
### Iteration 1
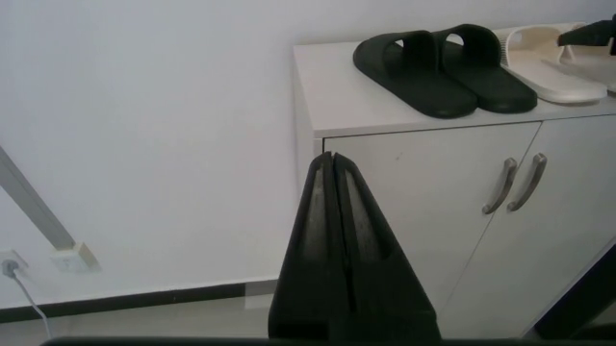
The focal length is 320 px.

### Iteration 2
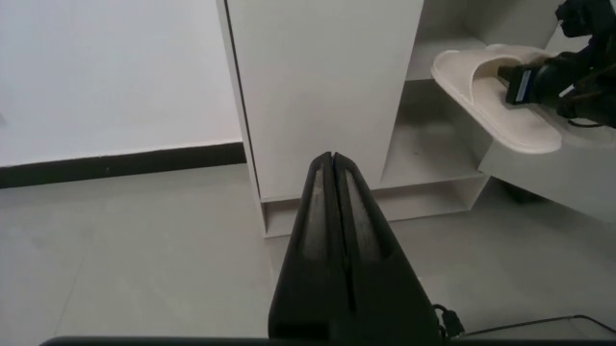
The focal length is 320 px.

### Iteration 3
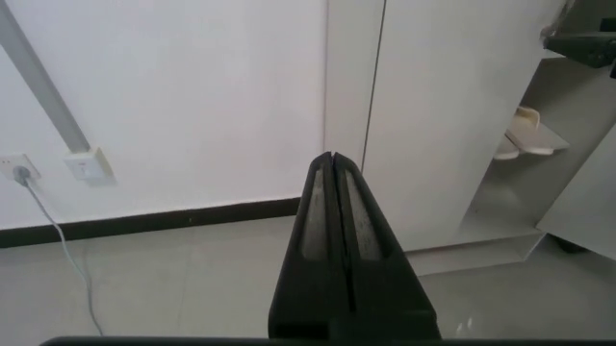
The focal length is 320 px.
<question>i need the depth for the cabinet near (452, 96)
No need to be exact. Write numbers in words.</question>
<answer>Seventeen inches</answer>
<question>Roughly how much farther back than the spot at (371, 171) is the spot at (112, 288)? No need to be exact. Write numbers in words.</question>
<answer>Ten inches</answer>
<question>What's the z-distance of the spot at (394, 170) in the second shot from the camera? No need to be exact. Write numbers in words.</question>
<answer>Twenty-five inches</answer>
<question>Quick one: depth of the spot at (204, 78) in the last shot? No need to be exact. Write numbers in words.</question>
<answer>Twenty-five inches</answer>
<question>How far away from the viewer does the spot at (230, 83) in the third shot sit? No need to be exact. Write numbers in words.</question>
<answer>Twenty-six inches</answer>
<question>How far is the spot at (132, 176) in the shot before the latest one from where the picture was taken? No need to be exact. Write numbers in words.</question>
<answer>Thirty-one inches</answer>
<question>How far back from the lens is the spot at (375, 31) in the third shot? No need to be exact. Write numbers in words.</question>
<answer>Fourteen inches</answer>
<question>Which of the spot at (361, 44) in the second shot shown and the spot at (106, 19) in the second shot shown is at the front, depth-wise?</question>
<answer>The spot at (361, 44) in the second shot shown</answer>
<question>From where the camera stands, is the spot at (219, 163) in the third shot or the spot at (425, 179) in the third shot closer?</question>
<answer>The spot at (425, 179) in the third shot</answer>
